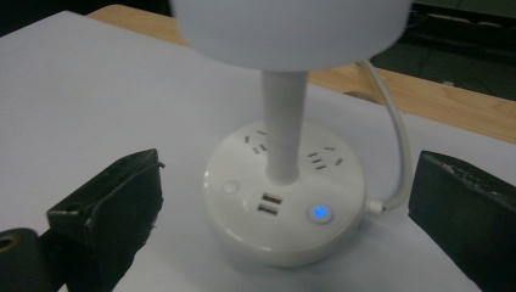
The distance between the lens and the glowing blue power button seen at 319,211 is 170 mm.
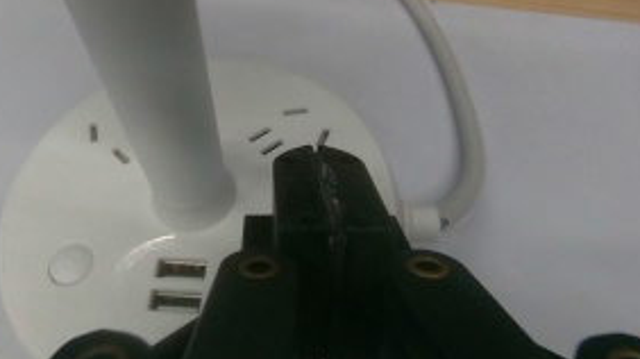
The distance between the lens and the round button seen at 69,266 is 133 mm.
